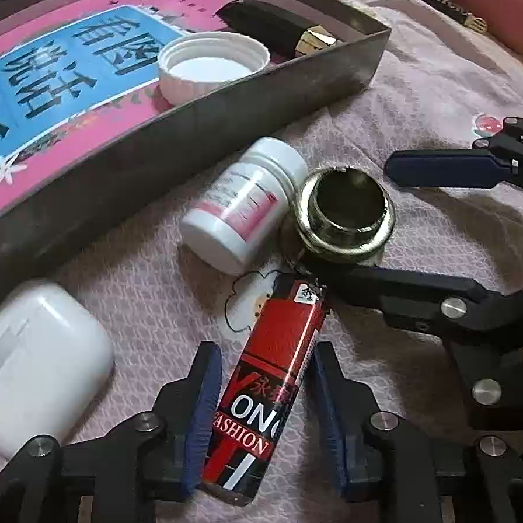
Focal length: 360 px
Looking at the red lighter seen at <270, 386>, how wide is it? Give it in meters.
0.021 m
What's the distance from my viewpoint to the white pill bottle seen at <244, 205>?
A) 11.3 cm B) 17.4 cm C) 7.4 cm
A
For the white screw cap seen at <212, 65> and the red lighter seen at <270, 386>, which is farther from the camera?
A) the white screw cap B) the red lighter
A
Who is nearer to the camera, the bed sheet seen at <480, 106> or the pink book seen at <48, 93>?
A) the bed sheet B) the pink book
B
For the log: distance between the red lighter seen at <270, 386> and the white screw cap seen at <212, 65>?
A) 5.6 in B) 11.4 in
A
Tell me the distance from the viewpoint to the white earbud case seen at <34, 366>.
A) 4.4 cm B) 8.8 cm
B
